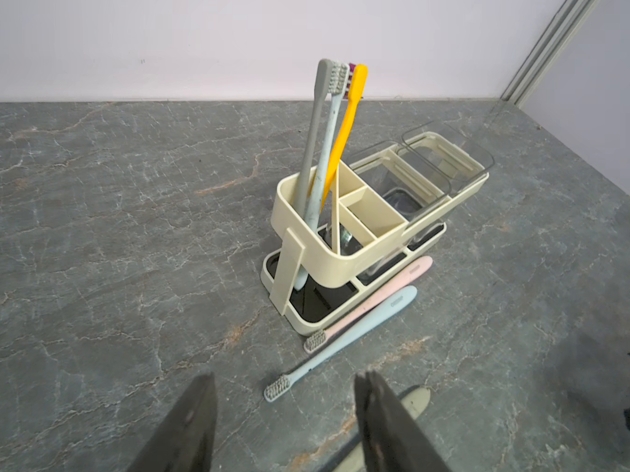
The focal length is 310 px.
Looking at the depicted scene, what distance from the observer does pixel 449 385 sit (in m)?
0.300

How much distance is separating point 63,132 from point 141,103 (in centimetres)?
11.2

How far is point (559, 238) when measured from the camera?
1.537 feet

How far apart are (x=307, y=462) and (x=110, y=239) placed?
0.255 metres

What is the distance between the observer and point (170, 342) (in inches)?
10.08

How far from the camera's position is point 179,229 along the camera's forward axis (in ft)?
1.054

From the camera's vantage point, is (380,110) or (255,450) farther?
(380,110)

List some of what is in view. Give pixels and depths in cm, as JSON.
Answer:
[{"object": "pink toothbrush", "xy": [388, 289], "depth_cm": 33.6}, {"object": "cream toothbrush holder", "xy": [361, 231], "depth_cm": 23.0}]

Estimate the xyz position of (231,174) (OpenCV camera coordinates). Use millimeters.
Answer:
(-109, -75, 388)

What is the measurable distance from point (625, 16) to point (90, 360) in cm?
92.5

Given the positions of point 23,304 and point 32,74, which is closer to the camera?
point 23,304

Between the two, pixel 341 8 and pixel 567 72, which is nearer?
pixel 341 8

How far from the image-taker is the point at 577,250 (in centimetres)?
46.1

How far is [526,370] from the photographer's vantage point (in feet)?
1.080

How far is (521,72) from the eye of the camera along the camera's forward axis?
0.733m

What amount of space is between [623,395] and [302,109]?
494 mm

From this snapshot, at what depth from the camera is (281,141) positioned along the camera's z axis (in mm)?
454

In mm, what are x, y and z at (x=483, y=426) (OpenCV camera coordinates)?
(135, 146, 286)
